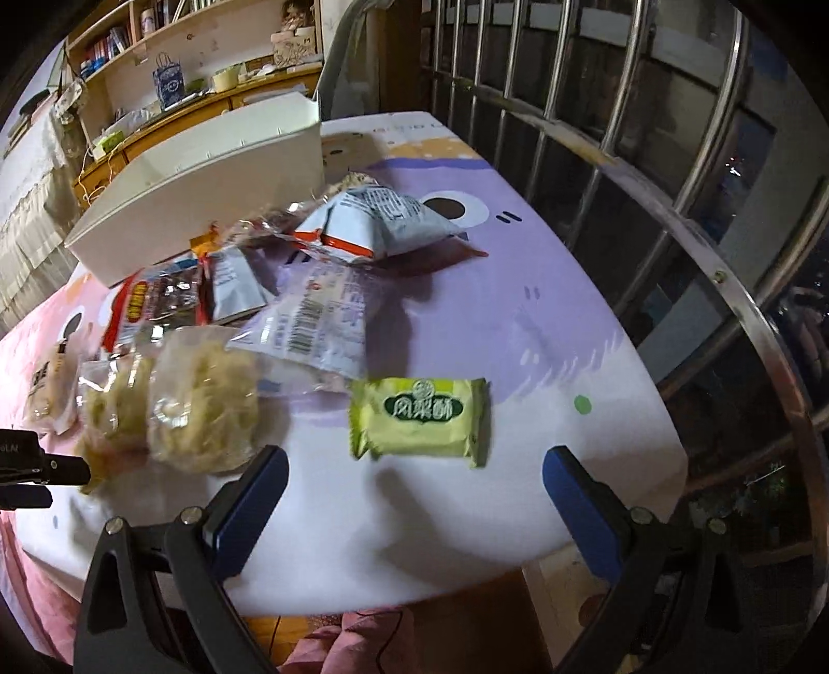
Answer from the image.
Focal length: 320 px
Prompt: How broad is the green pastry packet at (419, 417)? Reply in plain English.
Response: Side to side, the width of the green pastry packet at (419, 417) is about 4.0 centimetres.

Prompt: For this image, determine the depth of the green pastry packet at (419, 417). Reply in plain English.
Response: From the viewpoint of this photo, the green pastry packet at (419, 417) is 15.4 centimetres away.

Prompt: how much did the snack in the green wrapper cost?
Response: i can't tell what it cost, since no price can be seen in the photo.

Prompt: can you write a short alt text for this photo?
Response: a gripper reaches over a table with a cartoon-print cover, where packaged snacks sit in front of a white box.

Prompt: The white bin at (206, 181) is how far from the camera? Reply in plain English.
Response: As far as I can tell, the white bin at (206, 181) is 20.1 centimetres from the camera.

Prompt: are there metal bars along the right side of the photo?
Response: yes, a row of shiny metal bars runs along the right side.

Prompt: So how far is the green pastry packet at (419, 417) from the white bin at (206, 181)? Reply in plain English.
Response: The direct distance between the green pastry packet at (419, 417) and the white bin at (206, 181) works out to 26.4 centimetres.

